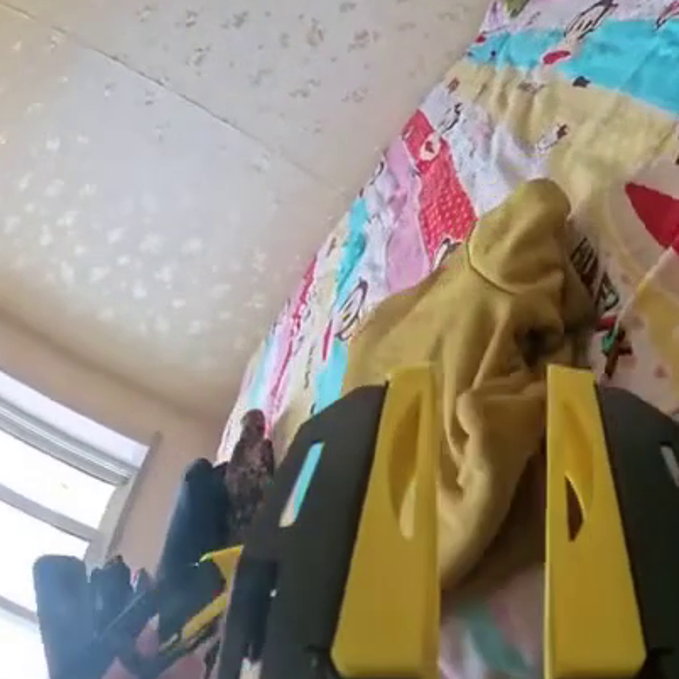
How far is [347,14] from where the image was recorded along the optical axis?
57.51 inches

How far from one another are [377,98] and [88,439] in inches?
77.84

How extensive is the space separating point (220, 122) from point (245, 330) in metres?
0.895

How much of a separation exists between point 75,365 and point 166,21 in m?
1.600

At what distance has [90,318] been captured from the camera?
7.276 ft

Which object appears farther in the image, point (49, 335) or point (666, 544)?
point (49, 335)

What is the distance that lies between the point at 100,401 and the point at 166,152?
118.1 cm

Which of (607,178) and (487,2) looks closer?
(607,178)

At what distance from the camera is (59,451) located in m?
2.161

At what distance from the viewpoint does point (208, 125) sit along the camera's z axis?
1723 millimetres

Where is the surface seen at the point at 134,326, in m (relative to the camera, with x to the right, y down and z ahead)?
(-0.982, -0.073, 2.226)

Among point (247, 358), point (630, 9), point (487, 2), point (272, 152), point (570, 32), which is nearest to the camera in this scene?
point (630, 9)

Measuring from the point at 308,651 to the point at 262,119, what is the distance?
1.867m

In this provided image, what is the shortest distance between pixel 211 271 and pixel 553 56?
64.53 inches

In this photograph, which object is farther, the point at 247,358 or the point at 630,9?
the point at 247,358

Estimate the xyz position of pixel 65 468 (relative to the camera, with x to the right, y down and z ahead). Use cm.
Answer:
(-137.7, 57.5, 214.7)

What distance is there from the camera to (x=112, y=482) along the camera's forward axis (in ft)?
7.271

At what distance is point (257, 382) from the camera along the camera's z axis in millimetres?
1742

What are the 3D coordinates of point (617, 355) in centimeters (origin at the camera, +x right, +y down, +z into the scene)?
(15.2, 0.7, 23.2)

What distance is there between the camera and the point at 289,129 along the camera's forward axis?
170.6cm

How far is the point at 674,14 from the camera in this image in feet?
1.211

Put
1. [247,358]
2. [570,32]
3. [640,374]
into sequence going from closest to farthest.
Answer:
[640,374], [570,32], [247,358]

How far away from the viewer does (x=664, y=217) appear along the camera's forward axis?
0.833ft
